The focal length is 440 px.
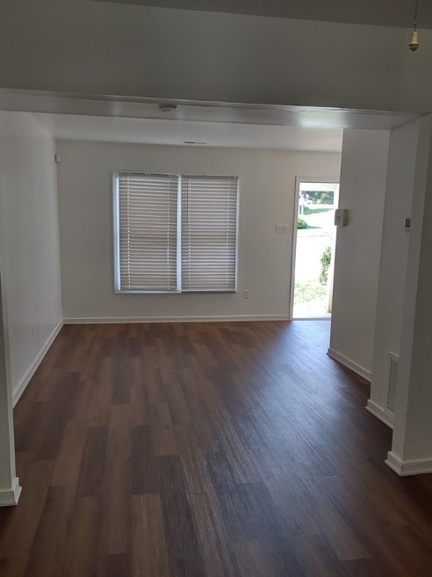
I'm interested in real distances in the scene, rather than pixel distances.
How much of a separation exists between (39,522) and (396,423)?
2.10m

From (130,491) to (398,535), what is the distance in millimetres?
1382

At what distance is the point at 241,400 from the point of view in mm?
3633

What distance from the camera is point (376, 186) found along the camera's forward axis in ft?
13.2

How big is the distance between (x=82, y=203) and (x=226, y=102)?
4251 mm

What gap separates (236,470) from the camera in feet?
8.48

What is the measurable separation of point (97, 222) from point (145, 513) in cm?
456

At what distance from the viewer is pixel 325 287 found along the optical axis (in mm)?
7786

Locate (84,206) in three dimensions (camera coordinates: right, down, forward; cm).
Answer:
(-180, -112, 599)

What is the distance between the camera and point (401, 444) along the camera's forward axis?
261cm

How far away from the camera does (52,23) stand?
200 cm

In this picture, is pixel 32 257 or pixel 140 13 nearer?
pixel 140 13

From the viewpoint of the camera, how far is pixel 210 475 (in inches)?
99.4

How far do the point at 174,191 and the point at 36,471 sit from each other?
4.43m

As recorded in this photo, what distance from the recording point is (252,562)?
1.87 meters

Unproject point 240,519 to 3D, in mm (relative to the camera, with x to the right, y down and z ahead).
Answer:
(121, 1161, 2145)

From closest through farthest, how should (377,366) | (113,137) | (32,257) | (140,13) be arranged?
(140,13) < (377,366) < (32,257) < (113,137)

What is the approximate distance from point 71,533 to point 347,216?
3732mm

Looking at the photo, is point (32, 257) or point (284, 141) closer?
point (32, 257)

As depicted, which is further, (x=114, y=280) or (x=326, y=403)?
(x=114, y=280)

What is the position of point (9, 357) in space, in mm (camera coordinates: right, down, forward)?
(-1054, 354, 2189)

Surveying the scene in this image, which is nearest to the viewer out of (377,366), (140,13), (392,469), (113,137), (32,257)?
(140,13)

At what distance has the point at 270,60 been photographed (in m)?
2.20
